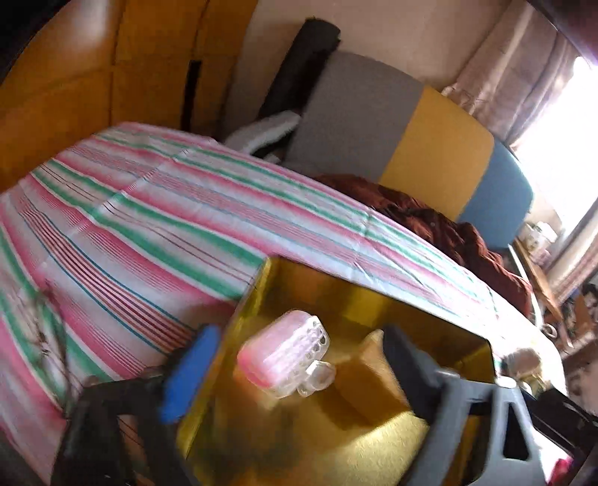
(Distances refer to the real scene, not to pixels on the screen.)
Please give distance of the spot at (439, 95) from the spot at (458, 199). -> approx 42.7 cm
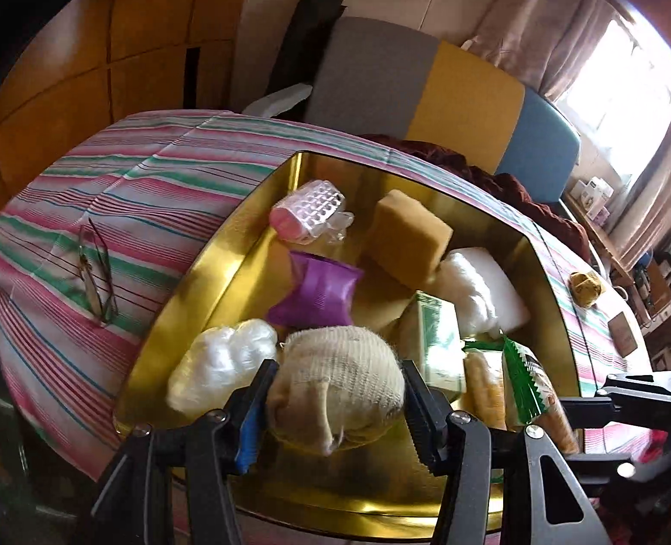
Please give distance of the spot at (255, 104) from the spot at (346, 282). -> approx 60.1 cm
